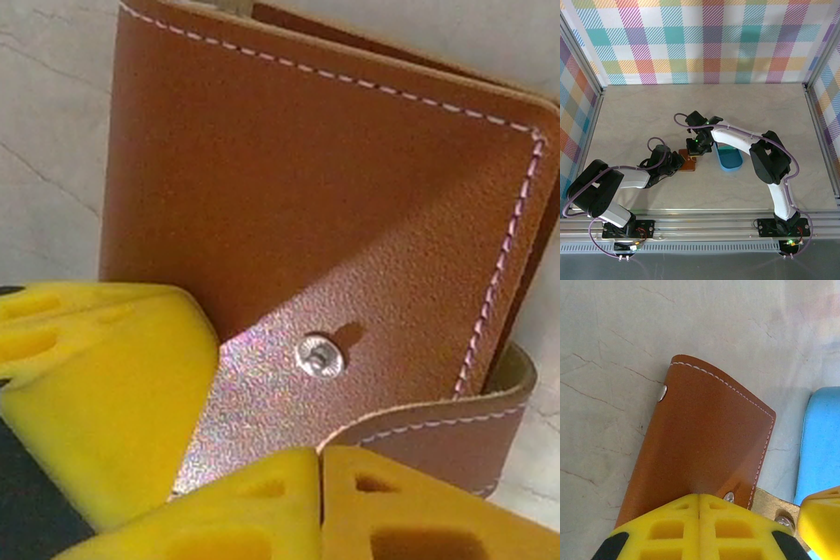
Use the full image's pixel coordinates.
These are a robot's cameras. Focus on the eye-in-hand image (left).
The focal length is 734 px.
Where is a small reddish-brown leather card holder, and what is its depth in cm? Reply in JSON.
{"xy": [319, 192], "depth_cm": 11.1}
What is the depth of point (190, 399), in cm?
12.1
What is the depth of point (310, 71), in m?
0.104
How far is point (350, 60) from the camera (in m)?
0.101
